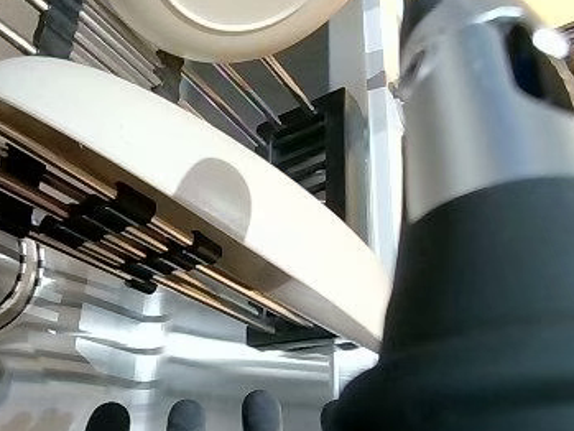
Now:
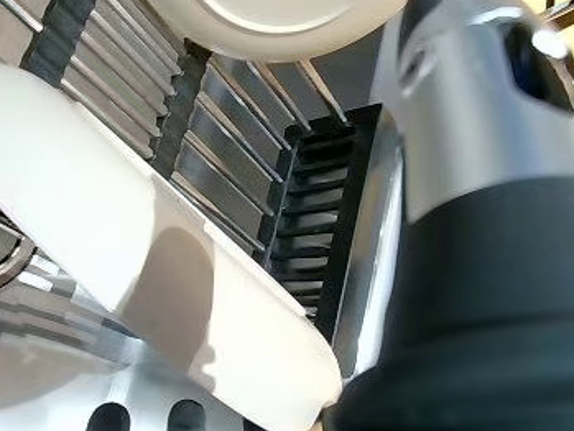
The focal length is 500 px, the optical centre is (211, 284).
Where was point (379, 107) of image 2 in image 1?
[342, 92]
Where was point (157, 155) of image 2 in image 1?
hidden
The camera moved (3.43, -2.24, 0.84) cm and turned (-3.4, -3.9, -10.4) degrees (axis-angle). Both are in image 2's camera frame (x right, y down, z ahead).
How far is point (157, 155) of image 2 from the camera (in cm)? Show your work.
Match in image 1: hidden, so can't triangulate
Depth: about 31.8 cm
